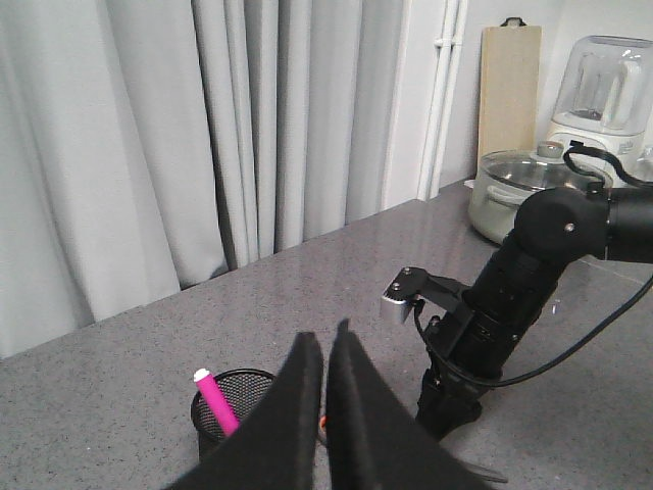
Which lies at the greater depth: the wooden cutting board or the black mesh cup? The wooden cutting board
